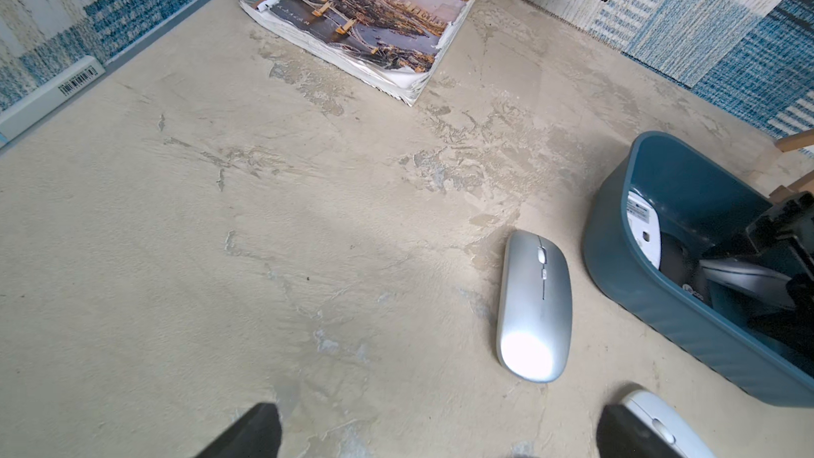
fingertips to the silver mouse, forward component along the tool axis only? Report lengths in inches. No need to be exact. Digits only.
5

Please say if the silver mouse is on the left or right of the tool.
right

